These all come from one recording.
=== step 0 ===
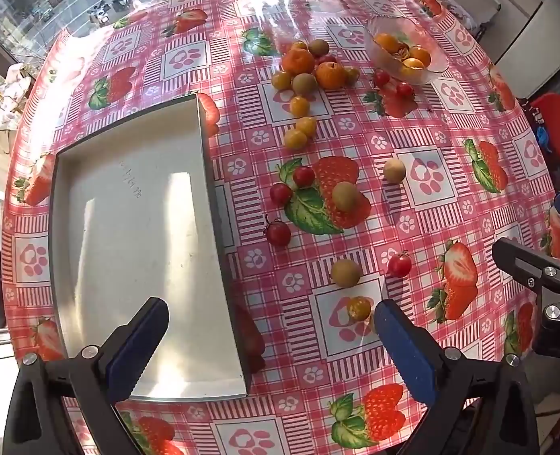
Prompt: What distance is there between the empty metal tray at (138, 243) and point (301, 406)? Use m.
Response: 0.234 m

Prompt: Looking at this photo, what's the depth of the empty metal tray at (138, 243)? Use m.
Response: 0.225 m

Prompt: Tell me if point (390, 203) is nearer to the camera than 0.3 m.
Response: yes

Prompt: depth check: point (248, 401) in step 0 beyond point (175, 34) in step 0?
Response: no

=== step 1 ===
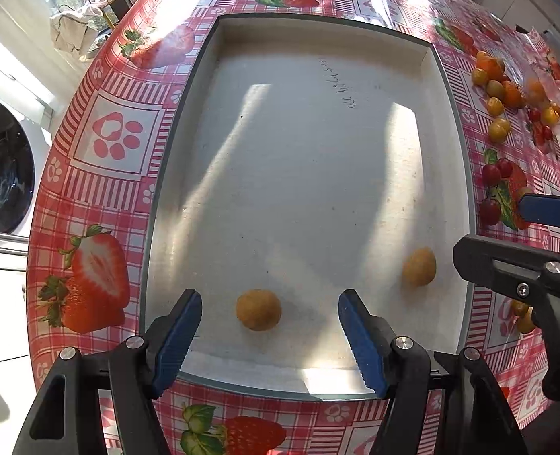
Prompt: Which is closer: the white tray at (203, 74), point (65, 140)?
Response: point (65, 140)

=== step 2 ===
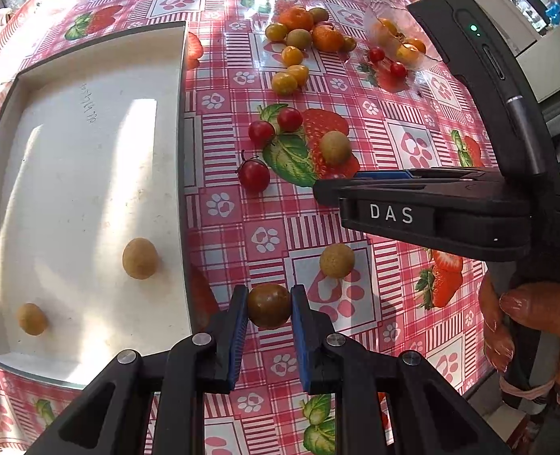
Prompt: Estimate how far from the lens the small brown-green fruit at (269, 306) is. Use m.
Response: 0.110 m

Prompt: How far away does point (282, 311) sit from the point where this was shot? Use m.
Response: 0.112 m

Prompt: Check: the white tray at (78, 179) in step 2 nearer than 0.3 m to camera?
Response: yes

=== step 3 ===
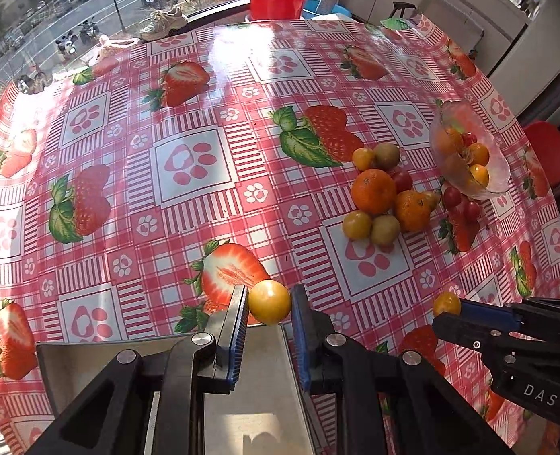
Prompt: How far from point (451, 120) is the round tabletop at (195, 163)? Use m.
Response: 0.299 m

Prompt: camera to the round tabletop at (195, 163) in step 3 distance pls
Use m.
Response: 0.208 m

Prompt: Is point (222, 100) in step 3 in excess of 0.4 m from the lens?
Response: no

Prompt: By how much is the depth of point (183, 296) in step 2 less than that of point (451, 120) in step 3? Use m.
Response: 0.078 m

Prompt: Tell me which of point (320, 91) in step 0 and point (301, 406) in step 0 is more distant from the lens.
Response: point (320, 91) in step 0

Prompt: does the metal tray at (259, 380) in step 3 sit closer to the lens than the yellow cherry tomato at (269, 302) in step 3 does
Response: no

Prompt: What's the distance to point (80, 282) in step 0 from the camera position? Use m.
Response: 0.216 m

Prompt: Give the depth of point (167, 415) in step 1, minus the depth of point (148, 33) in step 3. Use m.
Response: -0.608 m

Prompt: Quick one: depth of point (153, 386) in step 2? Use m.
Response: 0.062 m

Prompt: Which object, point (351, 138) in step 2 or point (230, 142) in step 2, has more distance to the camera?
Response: point (351, 138) in step 2

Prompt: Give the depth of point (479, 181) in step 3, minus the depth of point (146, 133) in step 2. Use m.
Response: 0.048 m

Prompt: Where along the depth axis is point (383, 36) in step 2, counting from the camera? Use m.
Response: 0.222 m

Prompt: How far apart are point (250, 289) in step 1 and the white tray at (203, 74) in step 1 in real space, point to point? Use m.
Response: 0.174 m

